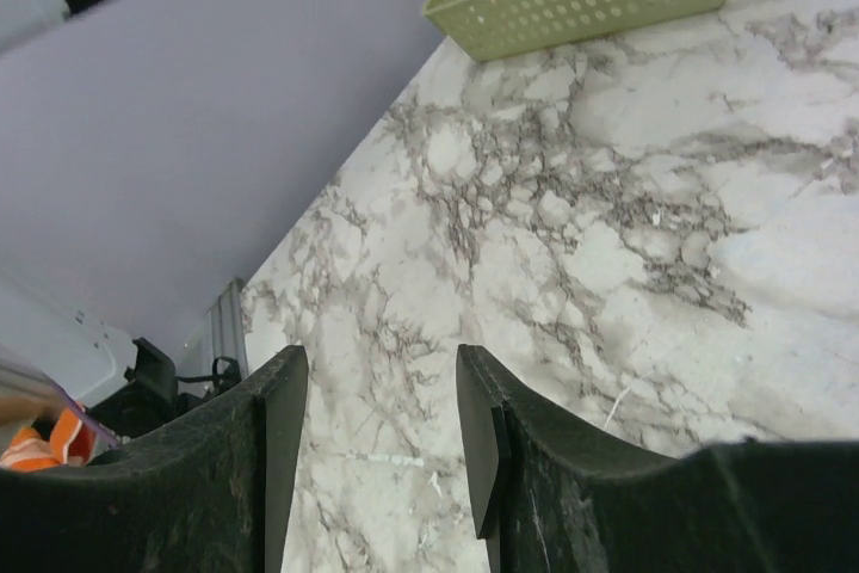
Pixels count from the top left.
Question: How far is the basket at <499, 29> from the end effector fingertips?
(A) 450 mm
(B) 1710 mm
(C) 877 mm
Answer: A

